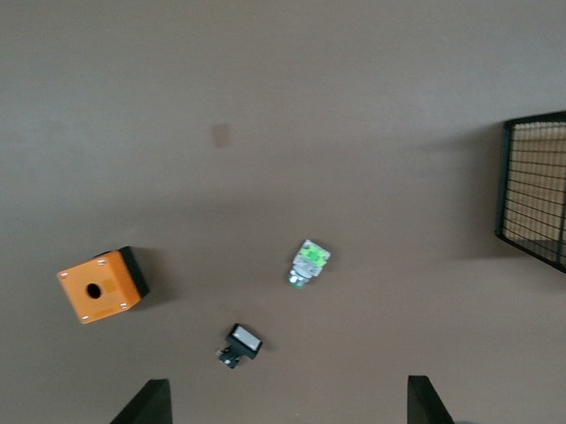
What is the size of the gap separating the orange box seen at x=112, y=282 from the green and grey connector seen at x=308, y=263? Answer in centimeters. 20
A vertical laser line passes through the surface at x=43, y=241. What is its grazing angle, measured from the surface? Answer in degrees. 90
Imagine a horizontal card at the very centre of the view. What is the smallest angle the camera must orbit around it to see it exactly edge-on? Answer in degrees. 79
